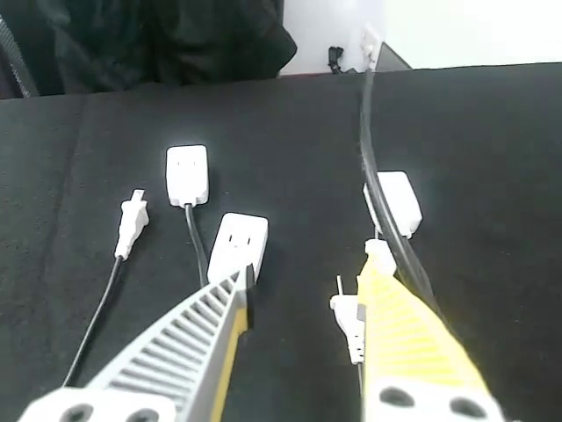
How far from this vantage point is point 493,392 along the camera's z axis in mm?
215

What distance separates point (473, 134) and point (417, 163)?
0.084 meters

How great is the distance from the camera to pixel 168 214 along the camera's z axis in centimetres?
29.5

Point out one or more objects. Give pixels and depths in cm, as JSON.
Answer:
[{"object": "white outlet socket", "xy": [239, 243], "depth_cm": 25.5}]

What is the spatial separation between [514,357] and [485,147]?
21.1 centimetres

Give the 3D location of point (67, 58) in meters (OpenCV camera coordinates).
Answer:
(-0.221, -0.159, 0.433)

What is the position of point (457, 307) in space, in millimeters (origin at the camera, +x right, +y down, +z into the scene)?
(116, 63, 251)

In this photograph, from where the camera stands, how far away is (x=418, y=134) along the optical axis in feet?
1.255

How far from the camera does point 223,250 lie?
0.827 feet

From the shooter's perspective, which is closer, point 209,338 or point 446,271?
point 209,338

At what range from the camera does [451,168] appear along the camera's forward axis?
0.350 metres

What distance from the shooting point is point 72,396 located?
0.243 ft

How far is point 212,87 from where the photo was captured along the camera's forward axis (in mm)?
429

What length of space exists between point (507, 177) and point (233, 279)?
1.033 feet

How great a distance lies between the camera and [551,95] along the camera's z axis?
45.0 centimetres

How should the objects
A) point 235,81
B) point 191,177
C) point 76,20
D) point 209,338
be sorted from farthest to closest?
1. point 235,81
2. point 76,20
3. point 191,177
4. point 209,338

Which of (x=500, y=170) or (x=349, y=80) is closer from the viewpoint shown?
(x=500, y=170)

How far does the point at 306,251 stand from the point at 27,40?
0.381 meters
